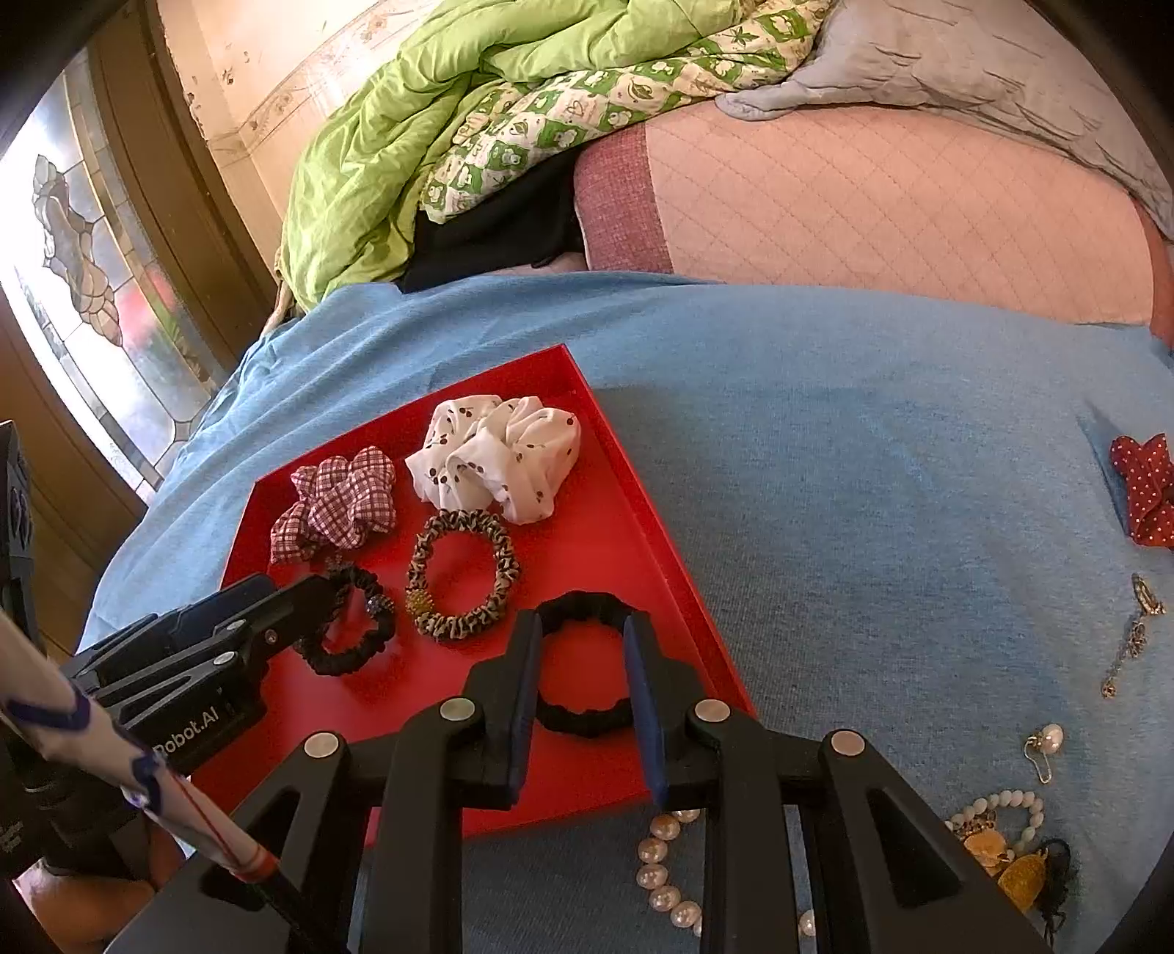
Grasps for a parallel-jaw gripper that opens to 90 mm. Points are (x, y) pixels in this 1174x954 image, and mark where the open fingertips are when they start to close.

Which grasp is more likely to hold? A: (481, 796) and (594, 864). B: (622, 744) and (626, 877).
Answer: B

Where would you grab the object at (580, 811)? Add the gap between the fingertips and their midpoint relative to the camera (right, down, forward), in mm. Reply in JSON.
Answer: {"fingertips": [[569, 787], [590, 856]], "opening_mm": 26, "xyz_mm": [0, 100, 117]}

